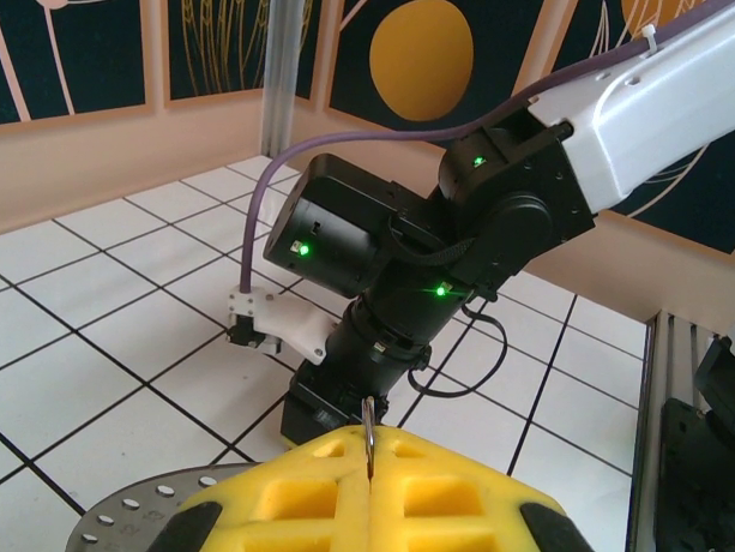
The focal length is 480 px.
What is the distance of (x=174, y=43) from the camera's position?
2.208 ft

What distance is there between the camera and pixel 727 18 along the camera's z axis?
21.9 centimetres

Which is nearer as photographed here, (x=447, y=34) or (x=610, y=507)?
(x=610, y=507)

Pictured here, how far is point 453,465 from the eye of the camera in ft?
0.24

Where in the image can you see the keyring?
(369, 421)

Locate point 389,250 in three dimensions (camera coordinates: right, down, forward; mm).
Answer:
(12, -14, 261)

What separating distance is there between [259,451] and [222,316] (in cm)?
17.3

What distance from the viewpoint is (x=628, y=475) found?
1.422 ft

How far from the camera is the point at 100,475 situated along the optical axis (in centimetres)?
33.6

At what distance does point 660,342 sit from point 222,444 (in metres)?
0.56

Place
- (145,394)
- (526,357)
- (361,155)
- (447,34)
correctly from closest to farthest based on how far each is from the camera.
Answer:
(145,394), (526,357), (447,34), (361,155)

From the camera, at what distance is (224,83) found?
0.78 m

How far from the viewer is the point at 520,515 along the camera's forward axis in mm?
61

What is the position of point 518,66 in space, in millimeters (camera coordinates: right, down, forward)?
(216, -299, 680)

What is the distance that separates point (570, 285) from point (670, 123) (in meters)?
0.56

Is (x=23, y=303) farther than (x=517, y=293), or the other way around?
(x=517, y=293)

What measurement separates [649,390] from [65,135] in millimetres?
772

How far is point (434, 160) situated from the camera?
794 millimetres
